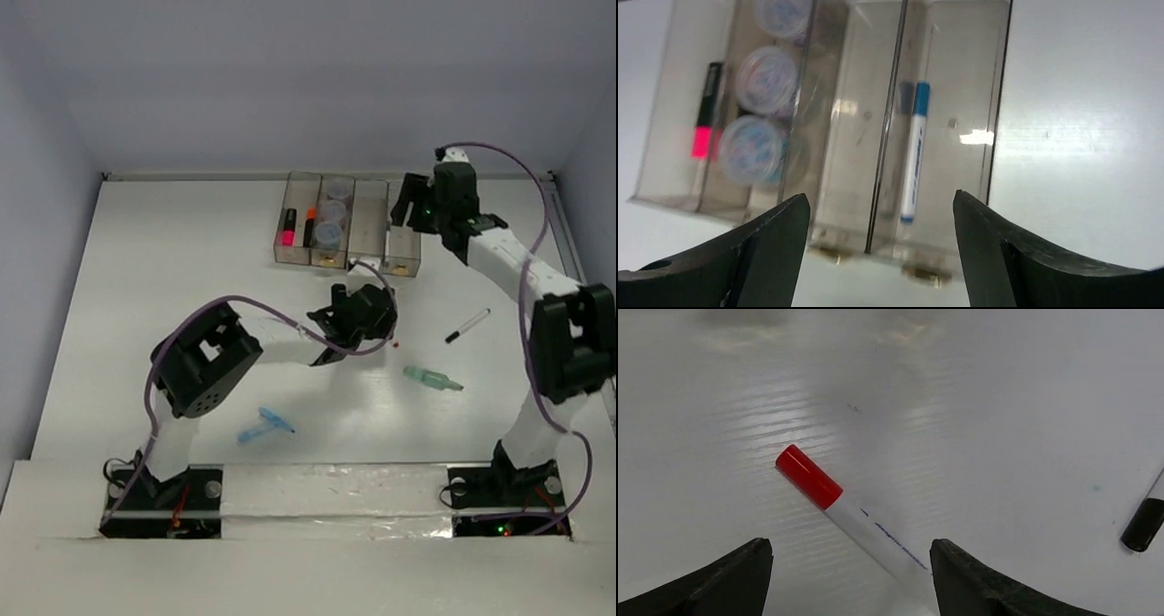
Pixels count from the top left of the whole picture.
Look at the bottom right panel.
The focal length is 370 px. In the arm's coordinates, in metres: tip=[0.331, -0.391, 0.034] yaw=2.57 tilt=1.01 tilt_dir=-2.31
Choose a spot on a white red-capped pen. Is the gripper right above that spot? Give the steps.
White red-capped pen: pixel (843, 521)
Where the gripper would land: (841, 545)
Gap right in the picture ≈ 0.001 m
Gap up in the picture ≈ 0.011 m
Picture right, in the arm's axes = (cos(yaw), sin(yaw)) = (cos(2.57), sin(2.57)) = (-0.841, 0.541)
Picture up, in the arm's axes = (-sin(yaw), cos(yaw)) = (-0.541, -0.841)
Move = gap right × picture right + gap up × picture up = 0.001 × (-0.841, 0.541) + 0.011 × (-0.541, -0.841) = (-0.007, -0.009) m
Goal = tip + move = (0.331, -0.391) + (-0.007, -0.009) = (0.324, -0.400) m
Distance to move = √((-0.007)² + (-0.009)²) = 0.011 m
Lined up (within 0.02 m)? 0.011 < 0.02, so yes
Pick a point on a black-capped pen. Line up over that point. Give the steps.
Black-capped pen: pixel (1142, 523)
Where the gripper would land: (841, 545)
Gap right in the picture ≈ 0.167 m
Gap up in the picture ≈ 0.010 m
Picture right, in the arm's axes = (cos(yaw), sin(yaw)) = (cos(2.57), sin(2.57)) = (-0.841, 0.541)
Picture up, in the arm's axes = (-sin(yaw), cos(yaw)) = (-0.541, -0.841)
Move = gap right × picture right + gap up × picture up = 0.167 × (-0.841, 0.541) + 0.010 × (-0.541, -0.841) = (-0.146, 0.082) m
Goal = tip + move = (0.331, -0.391) + (-0.146, 0.082) = (0.185, -0.309) m
Distance to move = √((-0.146)² + 0.082²) = 0.167 m
Lined up before the move (within 0.02 m)? 0.167 ≥ 0.02, so no
